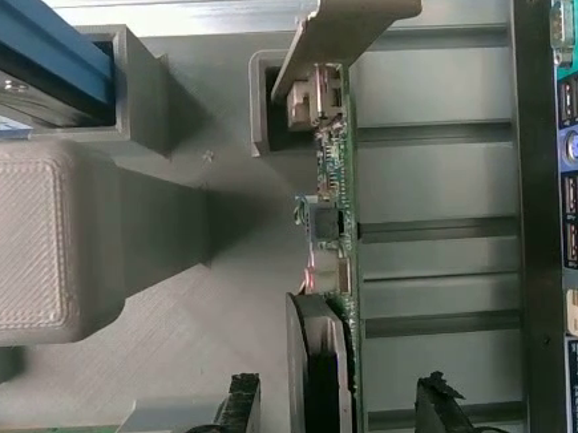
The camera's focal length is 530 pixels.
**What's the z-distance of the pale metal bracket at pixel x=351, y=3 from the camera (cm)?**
9.1 centimeters.

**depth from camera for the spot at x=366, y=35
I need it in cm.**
10.6 centimeters.

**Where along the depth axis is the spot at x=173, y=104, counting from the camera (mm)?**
213 millimeters.

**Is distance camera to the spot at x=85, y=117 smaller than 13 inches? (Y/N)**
Y.

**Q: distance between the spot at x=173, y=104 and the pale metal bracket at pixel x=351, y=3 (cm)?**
13.5 centimeters.

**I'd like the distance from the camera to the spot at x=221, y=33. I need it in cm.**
21.4 centimeters.

